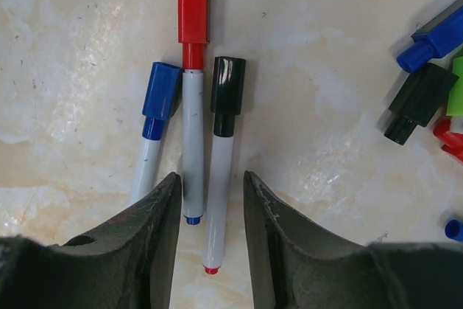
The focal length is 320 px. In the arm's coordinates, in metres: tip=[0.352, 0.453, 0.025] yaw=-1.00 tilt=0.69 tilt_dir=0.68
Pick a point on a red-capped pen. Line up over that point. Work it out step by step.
Red-capped pen: pixel (192, 102)
Where the gripper would land: (212, 178)
Error right in the picture ~ -0.008 m
Error up in the picture ~ 0.035 m
Picture right, in the arm's axes = (cos(yaw), sin(yaw)) = (cos(-1.00), sin(-1.00)) = (0.540, -0.841)
Picture up, in the arm's axes = (-sin(yaw), cos(yaw)) = (0.841, 0.540)
Move = error right * picture right + error up * picture up = -0.008 * (0.540, -0.841) + 0.035 * (0.841, 0.540) = (0.025, 0.026) m
Target = tip + move = (0.352, 0.453) + (0.025, 0.026) = (0.377, 0.479) m
Length of the move = sqrt(0.025**2 + 0.026**2) = 0.036 m
Already lined up (within 0.02 m)? 0.036 >= 0.02, so no
